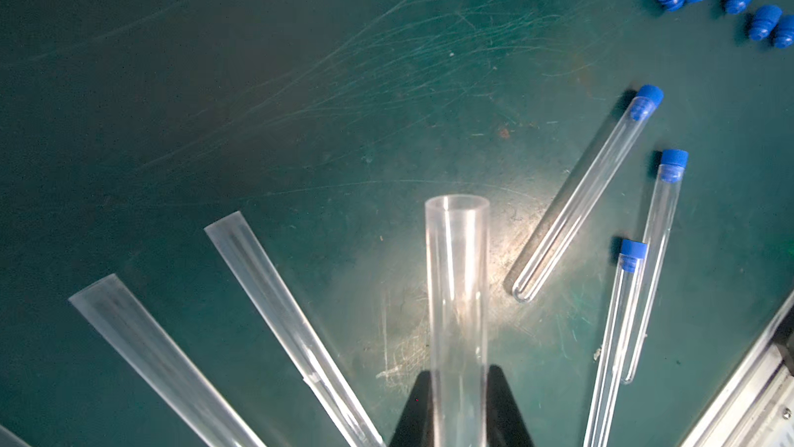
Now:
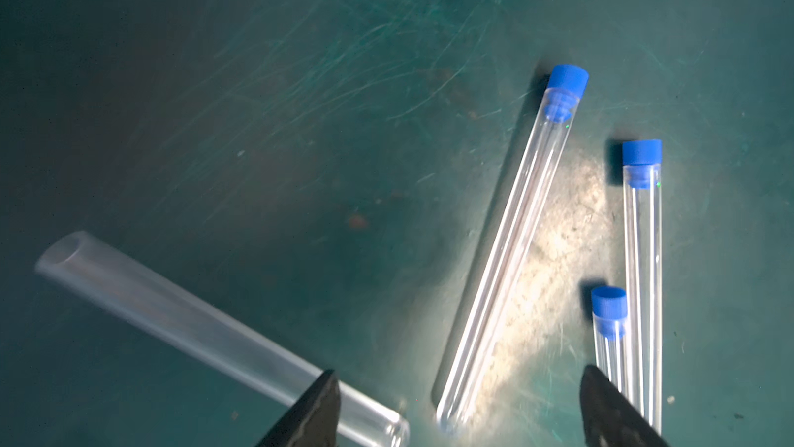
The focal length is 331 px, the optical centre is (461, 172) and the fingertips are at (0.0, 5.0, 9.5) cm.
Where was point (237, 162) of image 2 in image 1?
[447, 59]
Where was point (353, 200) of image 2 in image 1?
[506, 117]
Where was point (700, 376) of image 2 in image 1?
[665, 325]
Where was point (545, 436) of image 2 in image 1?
[567, 333]
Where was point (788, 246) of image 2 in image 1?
[728, 257]
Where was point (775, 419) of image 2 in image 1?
[697, 372]
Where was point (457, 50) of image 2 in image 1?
[592, 50]
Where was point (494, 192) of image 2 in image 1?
[585, 151]
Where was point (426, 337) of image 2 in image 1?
[516, 230]
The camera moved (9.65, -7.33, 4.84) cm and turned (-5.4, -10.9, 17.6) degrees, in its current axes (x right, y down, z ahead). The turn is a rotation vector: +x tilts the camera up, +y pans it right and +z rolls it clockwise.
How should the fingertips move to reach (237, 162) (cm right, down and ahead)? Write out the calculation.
In image 1: (447, 59)
Lens distortion: small
Corrected for the turn = (447, 59) rotated by (5.4, 10.9, -17.6) degrees = (470, 24)
Disparity in x = 470 - 237 = 233 px
Pixels from centre = 470 - 461 = 9 px
Depth = (focal length * move right - pixels from centre * move ahead) / disparity = (331 * 9.65 - 9 * 4.84) / 233 = (3194.15 - 43.56) / 233 = 3150.59 / 233 = 13.5 cm
Right of the camera = (x - centre x) * depth / focal length = (237 - 461) * 13.5 / 331 = -9.1 cm
Down from the camera = (y - centre y) * depth / focal length = (162 - 172) * 13.5 / 331 = -0.4 cm
From the fingertips = (right, down, depth) - fingertips = (-9.1, -0.4, 13.5) - (0.0, 5.0, 9.5) = (-9.1, -5.4, 4.0) cm
Between the fingers? no
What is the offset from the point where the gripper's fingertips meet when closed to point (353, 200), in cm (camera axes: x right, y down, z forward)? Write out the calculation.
In image 1: (506, 117)
Lens distortion: small
Corrected for the turn = (506, 117) rotated by (5.4, 10.9, -17.6) degrees = (548, 60)
Disparity in x = 548 - 353 = 195 px
Pixels from centre = 548 - 461 = 87 px
Depth = (focal length * move right - pixels from centre * move ahead) / disparity = (331 * 9.65 - 87 * 4.84) / 195 = (3194.15 - 421.08) / 195 = 2773.07 / 195 = 14.2 cm
Right of the camera = (x - centre x) * depth / focal length = (353 - 461) * 14.2 / 331 = -4.6 cm
Down from the camera = (y - centre y) * depth / focal length = (200 - 172) * 14.2 / 331 = 1.2 cm
From the fingertips = (right, down, depth) - fingertips = (-4.6, 1.2, 14.2) - (0.0, 5.0, 9.5) = (-4.6, -3.8, 4.7) cm
Between the fingers? no
